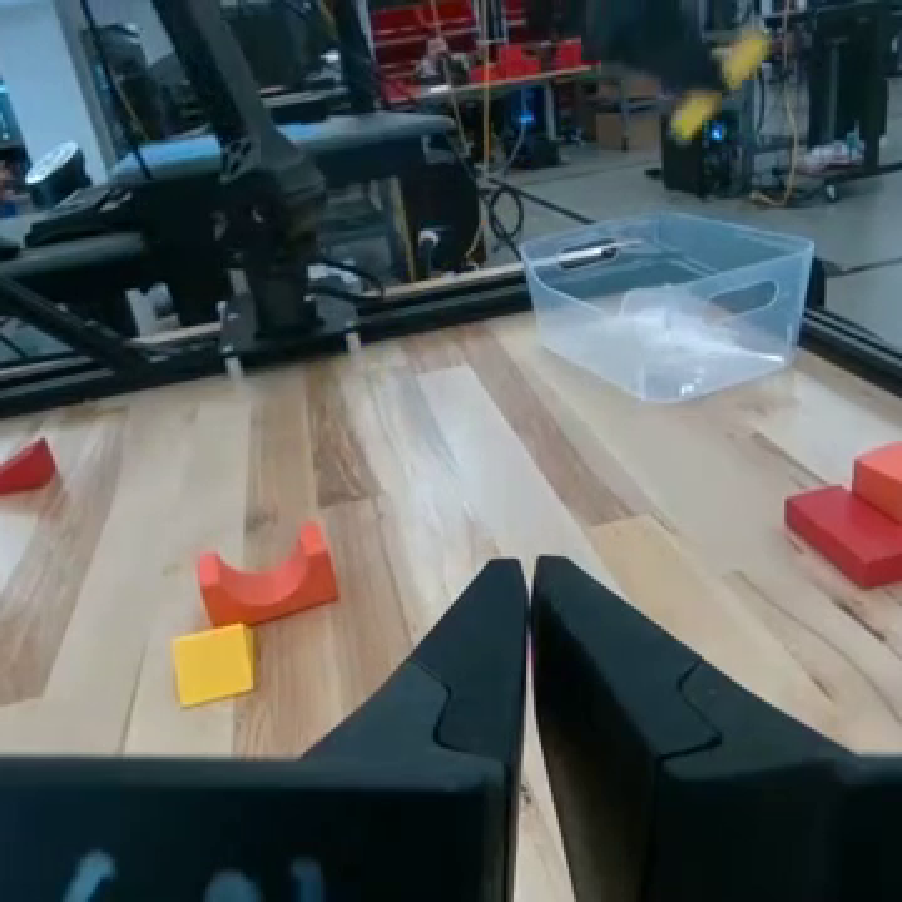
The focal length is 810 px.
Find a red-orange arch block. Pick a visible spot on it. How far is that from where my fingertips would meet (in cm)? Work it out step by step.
Where the fingertips would meet: at (531, 595), depth ≈ 10.9 cm
Red-orange arch block: at (249, 597), depth ≈ 38.4 cm
Forward = object depth - fingertip depth = 38.4 - 10.9 = 27.5 cm
Right of the fingertips ≈ -10.7 cm
Down from the fingertips ≈ 4.8 cm
Distance = sqrt(forward^2 + right^2 + down^2) = sqrt(27.5^2 + (-10.7)^2 + 4.8^2) = 29.9 cm
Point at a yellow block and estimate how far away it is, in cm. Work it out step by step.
Location: (216, 660)
Edges: (176, 673), (254, 656)
Apparent size = sqrt((254 - 176)^2 + (673 - 656)^2) = 80 px
Actual size ≈ 3.4 cm
Depth = focal length * actual size / apparent size = 810 * 3.4 / 80 = 34.4 cm
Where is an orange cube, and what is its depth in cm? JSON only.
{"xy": [900, 474], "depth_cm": 36.9}
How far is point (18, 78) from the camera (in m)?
4.148
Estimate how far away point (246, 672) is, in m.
0.348
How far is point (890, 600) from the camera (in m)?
0.339
